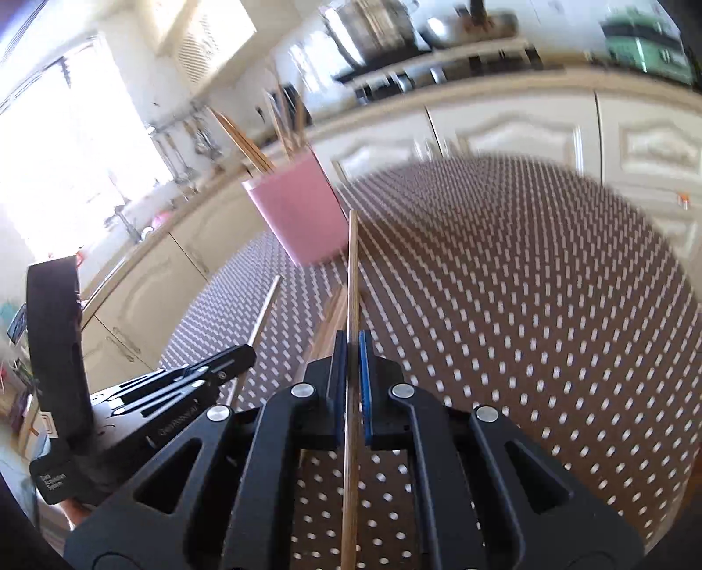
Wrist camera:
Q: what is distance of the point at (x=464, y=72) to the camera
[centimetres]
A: 61.9 cm.
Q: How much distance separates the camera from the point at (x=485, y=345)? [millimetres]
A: 147 mm.
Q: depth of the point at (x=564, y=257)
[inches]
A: 6.3 in.
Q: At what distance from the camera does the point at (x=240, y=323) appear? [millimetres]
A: 275 mm.
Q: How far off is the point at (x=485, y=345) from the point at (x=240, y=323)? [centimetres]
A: 24.1 cm.
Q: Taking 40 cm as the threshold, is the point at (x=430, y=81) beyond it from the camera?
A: Yes.
